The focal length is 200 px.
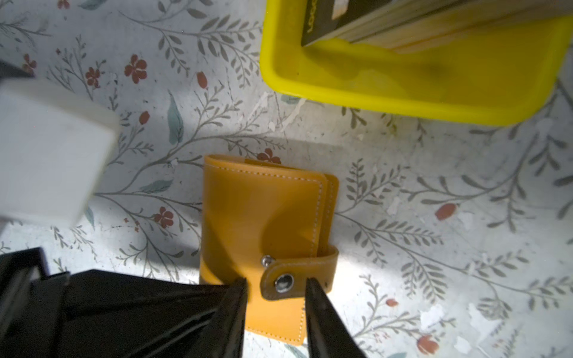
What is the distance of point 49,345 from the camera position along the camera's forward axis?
6.4cm

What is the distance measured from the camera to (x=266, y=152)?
12.4cm

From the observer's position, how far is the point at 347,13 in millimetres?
79

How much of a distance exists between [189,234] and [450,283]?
0.166 m

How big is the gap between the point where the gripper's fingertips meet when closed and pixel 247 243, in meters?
0.028

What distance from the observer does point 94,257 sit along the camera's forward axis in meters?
0.165

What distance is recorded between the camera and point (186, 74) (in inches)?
4.97

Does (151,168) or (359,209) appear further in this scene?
(151,168)

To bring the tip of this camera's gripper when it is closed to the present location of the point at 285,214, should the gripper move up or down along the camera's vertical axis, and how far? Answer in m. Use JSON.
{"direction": "up", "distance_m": 0.031}

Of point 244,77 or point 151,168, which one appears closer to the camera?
point 244,77

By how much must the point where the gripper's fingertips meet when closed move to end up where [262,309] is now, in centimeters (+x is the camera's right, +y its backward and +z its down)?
(-0.8, -2.9, 2.7)

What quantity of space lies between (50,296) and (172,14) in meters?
0.145

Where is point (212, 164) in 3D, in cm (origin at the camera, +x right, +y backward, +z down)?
(-3.6, -11.1, -0.6)

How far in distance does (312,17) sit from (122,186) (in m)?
0.162

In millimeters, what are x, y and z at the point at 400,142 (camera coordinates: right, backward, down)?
(67, -109, -17)

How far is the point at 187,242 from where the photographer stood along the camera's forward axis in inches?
5.69

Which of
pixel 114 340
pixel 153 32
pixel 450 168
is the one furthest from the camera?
pixel 153 32

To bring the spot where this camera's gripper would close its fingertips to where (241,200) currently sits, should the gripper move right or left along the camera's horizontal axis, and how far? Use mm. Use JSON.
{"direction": "left", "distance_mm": 18}

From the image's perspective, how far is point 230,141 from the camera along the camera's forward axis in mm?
127

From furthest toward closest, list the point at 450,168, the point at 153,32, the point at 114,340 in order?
the point at 153,32
the point at 450,168
the point at 114,340

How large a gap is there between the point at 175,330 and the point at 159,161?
0.096 meters

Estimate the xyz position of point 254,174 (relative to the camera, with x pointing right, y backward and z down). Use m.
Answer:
(-0.012, -0.105, 0.000)

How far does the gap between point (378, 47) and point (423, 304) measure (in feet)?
0.457

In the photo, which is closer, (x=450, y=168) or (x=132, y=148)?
(x=450, y=168)

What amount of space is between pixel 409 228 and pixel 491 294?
0.181ft

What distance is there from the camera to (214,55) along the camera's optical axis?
0.121m

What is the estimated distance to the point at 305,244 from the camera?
106mm
